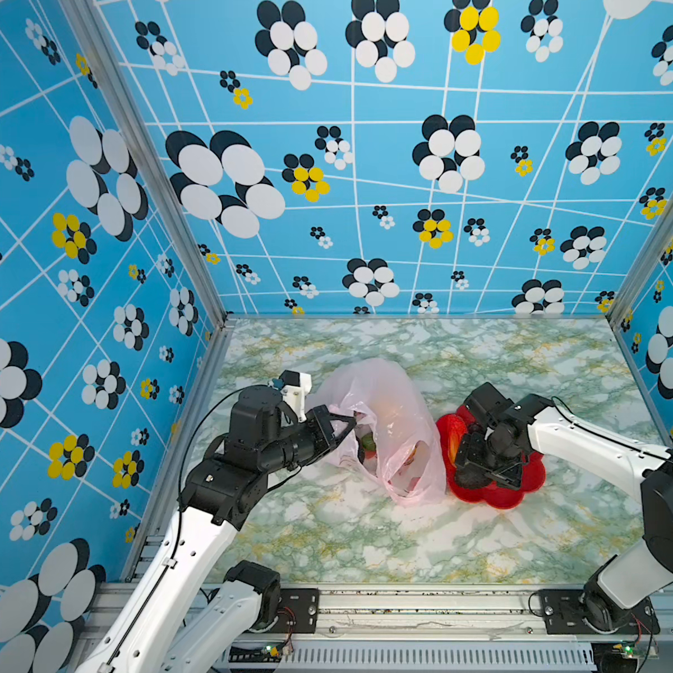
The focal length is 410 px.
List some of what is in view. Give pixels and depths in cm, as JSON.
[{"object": "aluminium front rail frame", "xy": [361, 629], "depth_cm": 74.0}]
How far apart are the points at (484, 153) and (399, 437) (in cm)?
64.1
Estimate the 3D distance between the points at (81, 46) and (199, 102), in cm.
19.3
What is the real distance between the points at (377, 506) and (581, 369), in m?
0.65
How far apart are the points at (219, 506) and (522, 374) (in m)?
0.83
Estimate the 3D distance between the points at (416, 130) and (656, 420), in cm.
91.4
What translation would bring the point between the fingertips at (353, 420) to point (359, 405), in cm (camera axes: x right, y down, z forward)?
0.5, -1.8, 6.8
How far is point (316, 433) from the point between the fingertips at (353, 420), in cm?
10.3
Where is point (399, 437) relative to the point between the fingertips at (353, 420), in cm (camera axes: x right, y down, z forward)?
8.2, 5.3, 12.0
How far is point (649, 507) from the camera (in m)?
0.46
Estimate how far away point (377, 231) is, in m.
1.06
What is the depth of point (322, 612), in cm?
76.7
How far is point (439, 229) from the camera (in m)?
1.05
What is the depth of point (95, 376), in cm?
76.8
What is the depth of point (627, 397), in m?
1.05
